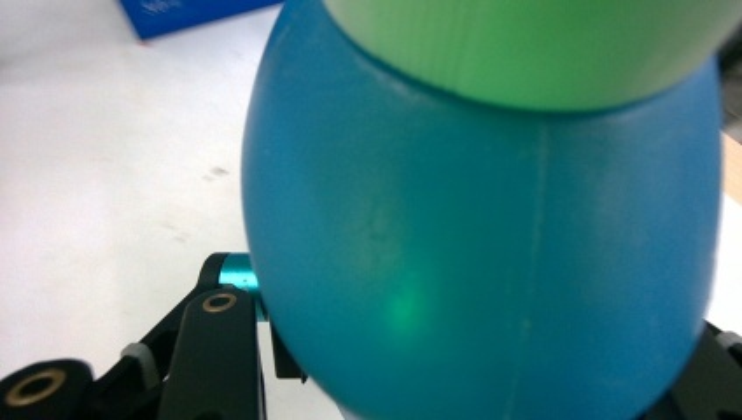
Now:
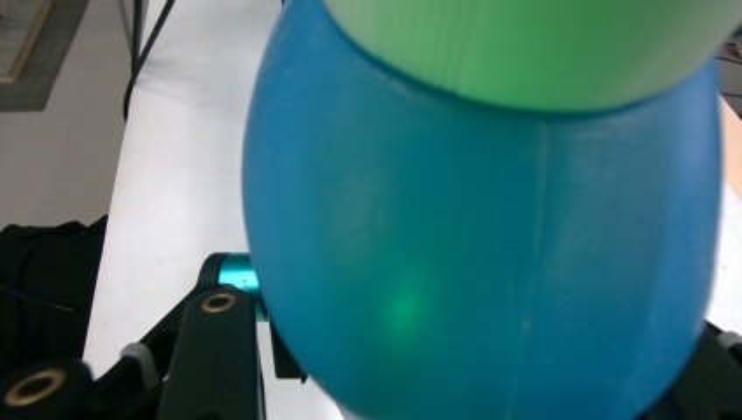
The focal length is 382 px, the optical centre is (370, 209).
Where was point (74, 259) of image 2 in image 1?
out of view
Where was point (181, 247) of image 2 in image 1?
[51, 237]
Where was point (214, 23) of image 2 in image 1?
[37, 32]
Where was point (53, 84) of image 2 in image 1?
out of view
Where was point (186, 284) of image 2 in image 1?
[65, 267]
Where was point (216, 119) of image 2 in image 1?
[62, 116]
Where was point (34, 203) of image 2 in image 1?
out of view
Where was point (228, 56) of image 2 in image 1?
[61, 59]
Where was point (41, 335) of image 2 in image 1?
out of view
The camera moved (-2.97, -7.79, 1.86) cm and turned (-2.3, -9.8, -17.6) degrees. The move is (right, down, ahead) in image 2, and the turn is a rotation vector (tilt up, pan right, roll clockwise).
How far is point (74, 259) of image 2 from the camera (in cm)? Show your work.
Same point in image 1: out of view, so can't triangulate
Estimated depth: about 33.2 cm
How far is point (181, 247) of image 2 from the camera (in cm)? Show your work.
Same point in image 1: (51, 237)
Lens distortion: small
With the camera's turn undone = (51, 237) rotated by (2.3, 9.8, 17.6) degrees = (155, 142)
Disparity in y = 142 - 247 = -105 px
Pixels from centre = 142 - 209 = -67 px
Depth = (focal length * move down - pixels from centre * move ahead) / disparity = (382 * (-7.79) - (-67) * 1.86) / (-105) = (-2975.78 - (-124.62)) / (-105) = -2851.16 / (-105) = 27.2 cm
